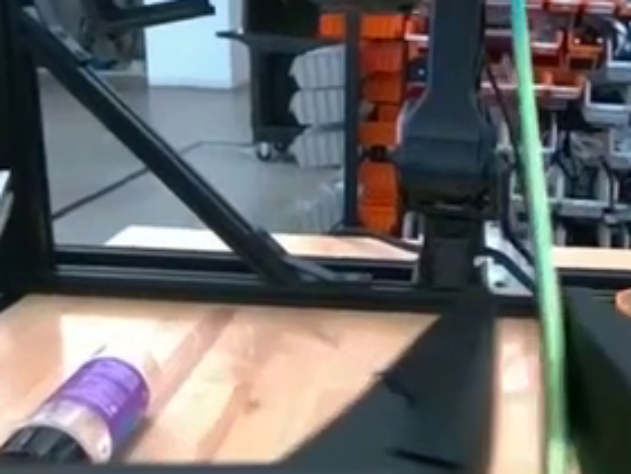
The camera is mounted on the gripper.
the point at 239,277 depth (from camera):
64.8 centimeters
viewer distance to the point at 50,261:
67.7 centimeters
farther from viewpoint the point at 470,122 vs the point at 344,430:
the point at 470,122
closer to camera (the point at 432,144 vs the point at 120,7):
the point at 120,7
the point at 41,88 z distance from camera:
63.5 centimeters
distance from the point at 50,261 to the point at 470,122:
38.0 centimeters
